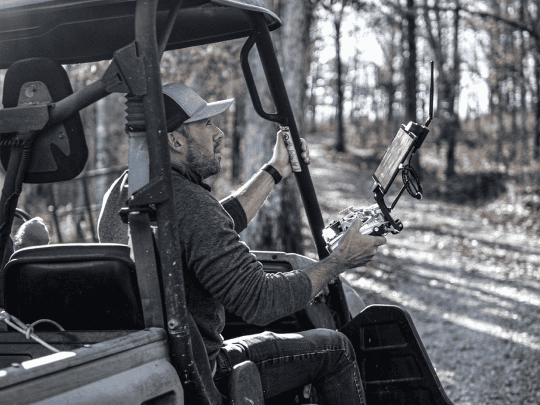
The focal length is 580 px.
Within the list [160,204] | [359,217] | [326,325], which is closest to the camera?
[160,204]

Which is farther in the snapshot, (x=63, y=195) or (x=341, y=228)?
(x=63, y=195)

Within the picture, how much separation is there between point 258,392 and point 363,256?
0.72 meters

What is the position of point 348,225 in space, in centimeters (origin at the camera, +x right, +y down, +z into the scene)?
(35, 10, 261)

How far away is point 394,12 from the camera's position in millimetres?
16775

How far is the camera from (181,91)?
7.90 feet

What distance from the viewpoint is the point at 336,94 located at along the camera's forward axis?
98.2ft

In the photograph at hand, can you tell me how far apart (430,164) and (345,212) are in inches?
846

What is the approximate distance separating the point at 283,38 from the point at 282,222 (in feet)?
8.11

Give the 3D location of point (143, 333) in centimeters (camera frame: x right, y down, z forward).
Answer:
(-40, 42, 185)

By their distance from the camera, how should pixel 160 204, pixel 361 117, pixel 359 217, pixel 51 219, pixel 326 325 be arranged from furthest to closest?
pixel 361 117, pixel 51 219, pixel 326 325, pixel 359 217, pixel 160 204

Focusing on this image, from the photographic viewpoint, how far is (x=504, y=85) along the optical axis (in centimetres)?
3025

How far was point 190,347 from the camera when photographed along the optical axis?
1.91 meters

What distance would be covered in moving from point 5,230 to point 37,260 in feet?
1.48

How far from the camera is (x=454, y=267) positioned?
9.12 m

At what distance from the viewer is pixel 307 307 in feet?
9.94

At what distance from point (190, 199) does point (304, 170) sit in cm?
101

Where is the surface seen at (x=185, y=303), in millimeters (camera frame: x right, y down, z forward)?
(-279, 336, 1923)

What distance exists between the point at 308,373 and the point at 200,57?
9045 millimetres

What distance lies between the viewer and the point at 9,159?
94.0 inches

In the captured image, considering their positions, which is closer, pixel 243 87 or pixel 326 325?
pixel 326 325

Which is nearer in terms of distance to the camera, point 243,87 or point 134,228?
point 134,228

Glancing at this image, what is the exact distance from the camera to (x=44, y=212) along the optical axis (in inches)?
475
